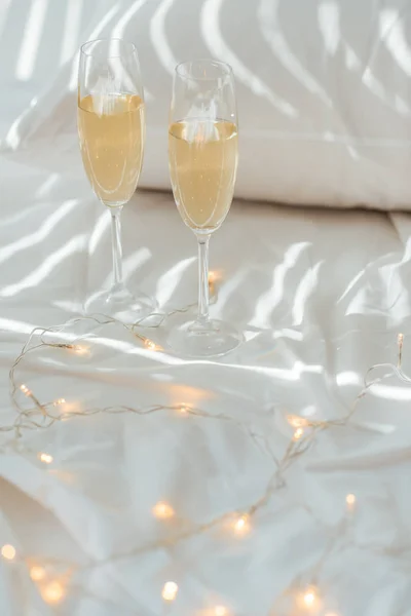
**Is the glass stem at pixel (x=203, y=279) in excess of 80 inches from the lens?**
no

**Give me the depth of the champagne flute at pixel (x=203, y=183). I need it in inches.**
38.5 inches

**At what distance from the camera does the glass base at pixel (x=203, y=339) appear in inches?**
40.6 inches

**Kindly provide the distance between the champagne flute at pixel (x=203, y=183) and the surface at (x=221, y=34). I need it in inches.**
8.8 inches

**I need the actual distance from the glass base at pixel (x=203, y=339) to the glass stem at pixel (x=203, y=279), not the on-screen one. I need it in inches.**
1.9 inches

**What's the 3D distance the surface at (x=269, y=368) to the surface at (x=356, y=216) in inches?**
10.2 inches

